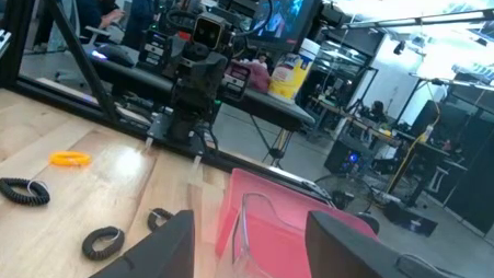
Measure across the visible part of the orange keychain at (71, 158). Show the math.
Real size ≈ 5.7 cm
Opposite edges: (50, 158), (90, 158)
Apparent size = 90 − 50 = 40 px
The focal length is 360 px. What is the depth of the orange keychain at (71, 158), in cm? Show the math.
Depth = focal length × real size ÷ apparent size = 360 × 5.7 ÷ 40 = 51.3 cm
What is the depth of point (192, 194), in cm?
60.0
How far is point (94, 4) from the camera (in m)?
3.516
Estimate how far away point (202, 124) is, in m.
0.807
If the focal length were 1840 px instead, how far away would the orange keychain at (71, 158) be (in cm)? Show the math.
Depth = focal length × real size ÷ apparent size = 1840 × 5.7 ÷ 40 = 262.2 cm
